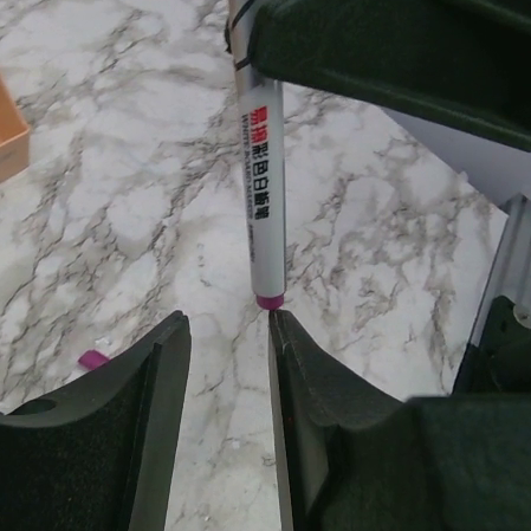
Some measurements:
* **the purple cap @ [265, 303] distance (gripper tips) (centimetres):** 1.7
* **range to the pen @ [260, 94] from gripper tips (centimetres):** 7.6
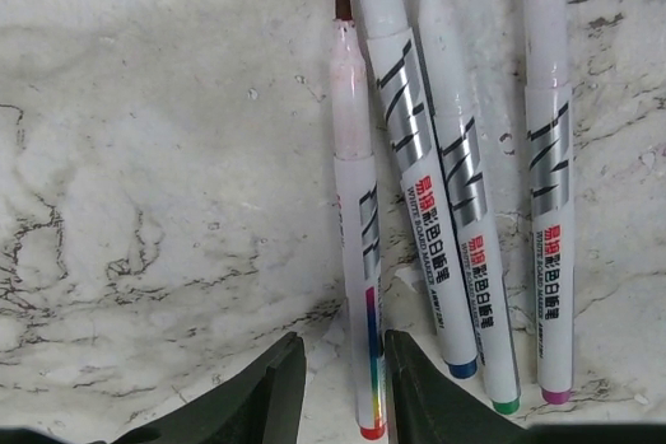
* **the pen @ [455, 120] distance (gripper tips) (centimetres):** 7.1
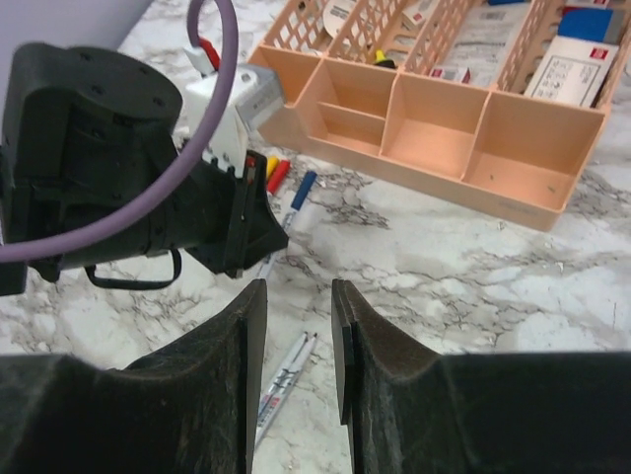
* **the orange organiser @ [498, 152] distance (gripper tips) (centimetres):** 30.3
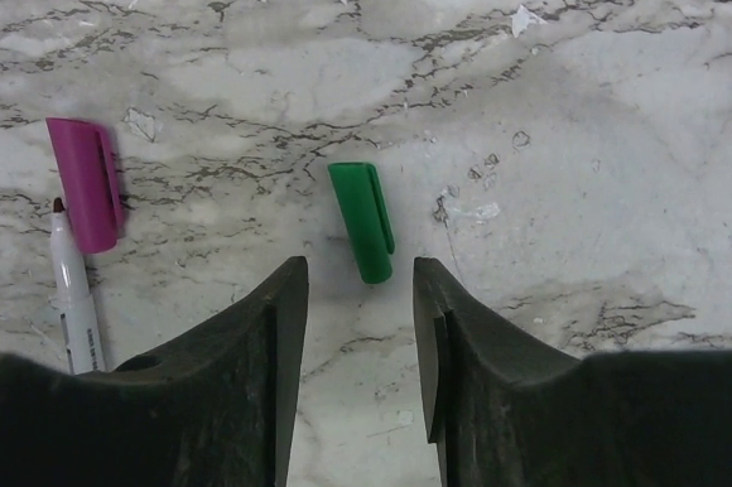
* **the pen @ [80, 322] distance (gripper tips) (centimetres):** 9.5
